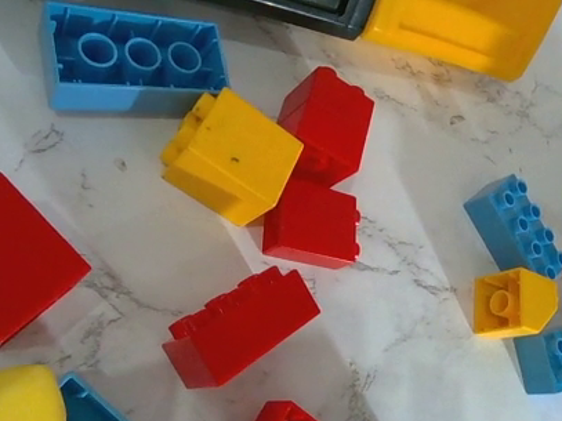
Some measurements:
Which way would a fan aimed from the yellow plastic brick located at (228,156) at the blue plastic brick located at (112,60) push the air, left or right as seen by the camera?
left
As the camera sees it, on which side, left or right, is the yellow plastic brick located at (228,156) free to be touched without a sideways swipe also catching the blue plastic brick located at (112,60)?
right
